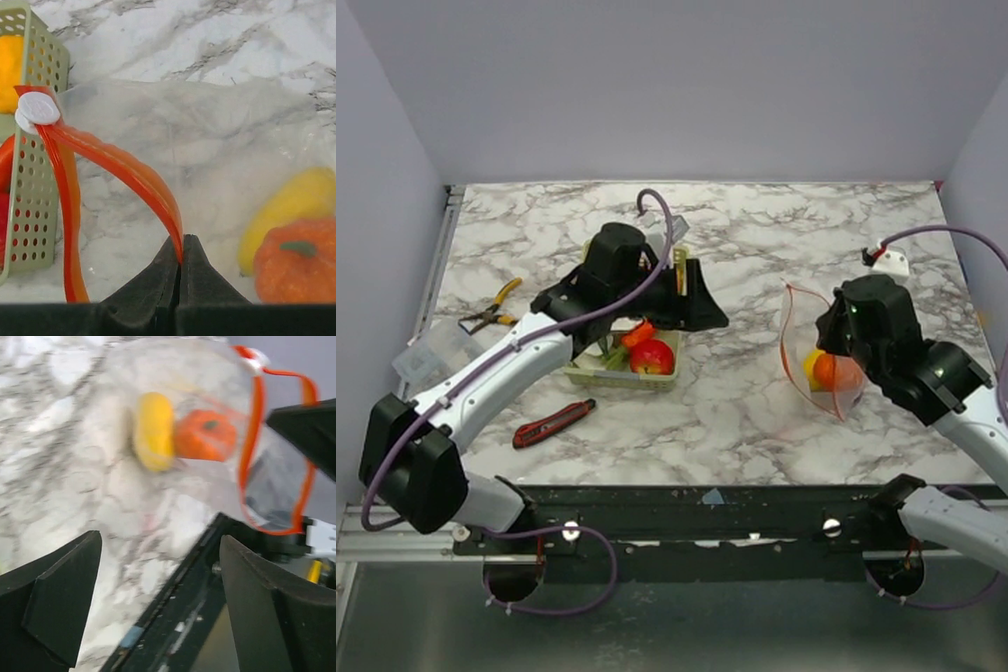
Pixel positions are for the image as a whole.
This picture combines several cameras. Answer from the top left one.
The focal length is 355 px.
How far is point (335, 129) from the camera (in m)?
0.353
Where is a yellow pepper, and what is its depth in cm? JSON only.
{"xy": [3, 65], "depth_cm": 37.3}
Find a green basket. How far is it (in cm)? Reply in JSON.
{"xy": [35, 186], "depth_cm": 37.3}
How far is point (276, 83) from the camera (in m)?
0.373
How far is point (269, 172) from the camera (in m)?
0.364
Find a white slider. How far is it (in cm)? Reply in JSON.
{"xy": [37, 112], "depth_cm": 13.4}
